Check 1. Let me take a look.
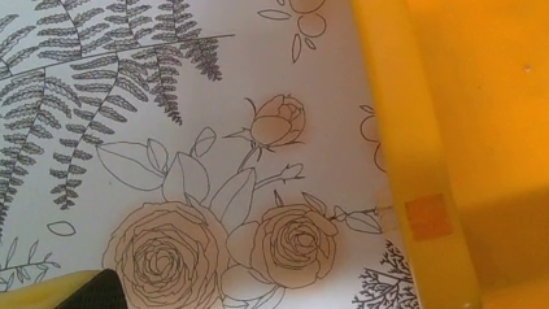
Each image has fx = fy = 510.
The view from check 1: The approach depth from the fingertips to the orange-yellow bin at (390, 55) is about 17mm.
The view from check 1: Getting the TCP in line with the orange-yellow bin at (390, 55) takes 8mm right and 40mm up.
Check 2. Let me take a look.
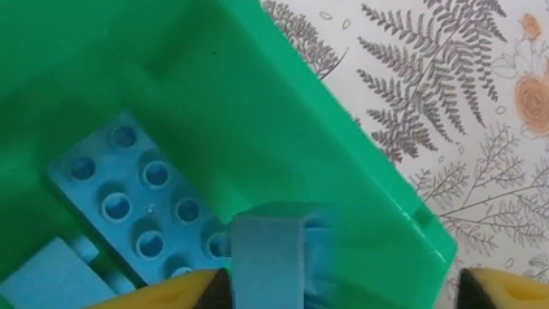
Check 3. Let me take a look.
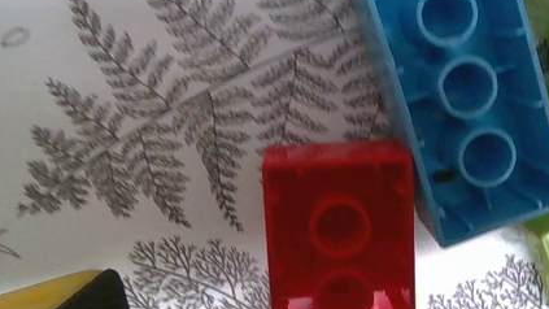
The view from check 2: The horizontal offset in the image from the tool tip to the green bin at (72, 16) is 78mm left.
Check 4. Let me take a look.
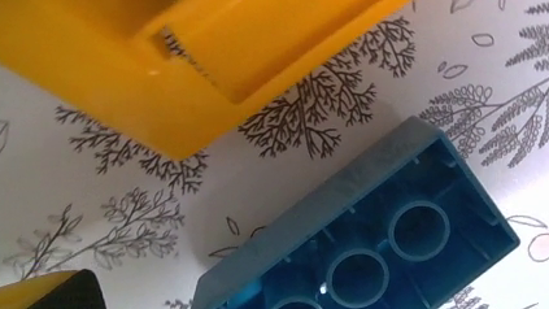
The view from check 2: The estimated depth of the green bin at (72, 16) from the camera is 144mm.
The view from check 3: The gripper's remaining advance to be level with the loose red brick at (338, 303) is 11mm.
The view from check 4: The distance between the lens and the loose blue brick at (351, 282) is 109mm.
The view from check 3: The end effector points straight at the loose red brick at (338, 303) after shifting 1mm left and 15mm down.
